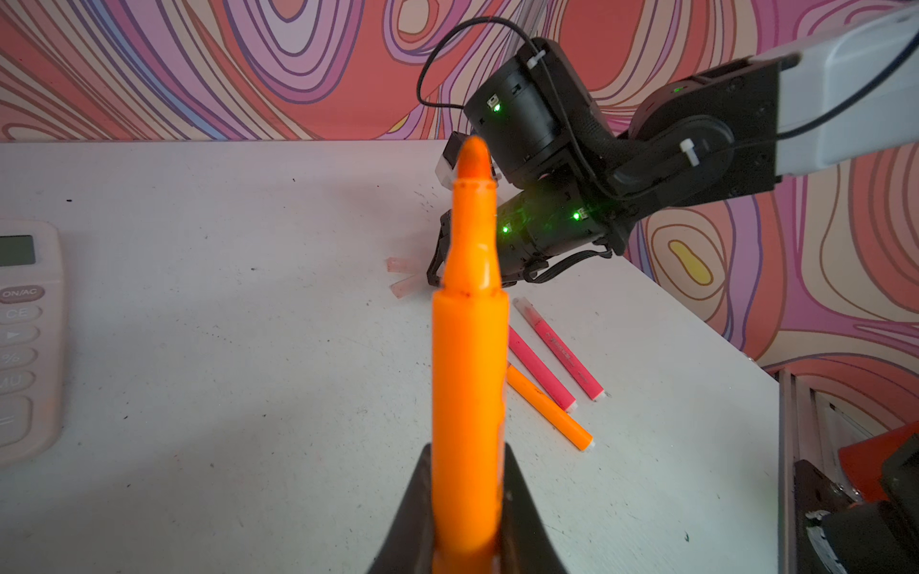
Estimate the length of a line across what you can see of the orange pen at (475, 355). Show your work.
True size ≈ 1.5 cm
Edge pixels: (432, 354), (506, 356)
Size in pixels = sqrt((506 - 432)^2 + (356 - 354)^2) = 74 px
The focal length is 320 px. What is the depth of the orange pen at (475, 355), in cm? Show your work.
Depth = focal length * true size / size in pixels = 320 * 1.5 / 74 = 6.5 cm
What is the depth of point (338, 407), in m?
0.245
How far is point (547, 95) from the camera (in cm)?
19.8
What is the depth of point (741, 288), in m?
0.546
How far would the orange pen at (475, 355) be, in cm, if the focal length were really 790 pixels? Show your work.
Depth = focal length * true size / size in pixels = 790 * 1.5 / 74 = 16.0 cm
